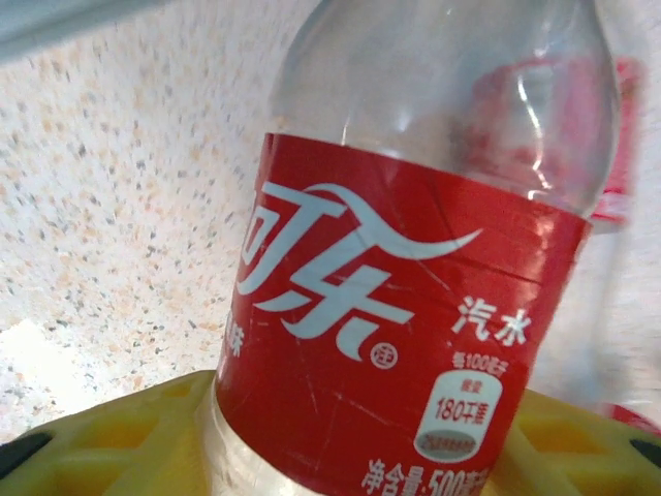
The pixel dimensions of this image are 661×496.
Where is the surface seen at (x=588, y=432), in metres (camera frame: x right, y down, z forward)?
(0.043, 0.031, 0.067)

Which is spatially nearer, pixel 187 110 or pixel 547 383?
pixel 187 110

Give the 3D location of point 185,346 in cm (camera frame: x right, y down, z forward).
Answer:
(-6.4, 4.4, 17.7)

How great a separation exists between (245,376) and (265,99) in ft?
0.496

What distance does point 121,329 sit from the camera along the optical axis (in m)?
0.170

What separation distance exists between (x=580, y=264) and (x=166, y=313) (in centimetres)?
23.3

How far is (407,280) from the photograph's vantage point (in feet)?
0.178

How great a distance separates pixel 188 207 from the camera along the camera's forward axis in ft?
0.581

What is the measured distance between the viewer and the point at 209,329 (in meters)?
0.180

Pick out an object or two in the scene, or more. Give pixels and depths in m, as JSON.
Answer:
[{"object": "red-labelled bottle", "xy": [392, 342], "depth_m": 0.055}]

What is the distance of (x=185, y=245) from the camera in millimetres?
177

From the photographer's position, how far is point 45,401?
6.39 inches

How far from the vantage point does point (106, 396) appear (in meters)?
0.169

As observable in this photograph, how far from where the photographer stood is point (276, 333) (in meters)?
0.062

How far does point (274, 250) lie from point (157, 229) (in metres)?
0.130

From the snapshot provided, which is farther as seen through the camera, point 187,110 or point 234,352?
point 187,110

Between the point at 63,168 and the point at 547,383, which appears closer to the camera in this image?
the point at 63,168

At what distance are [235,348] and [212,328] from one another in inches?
4.72
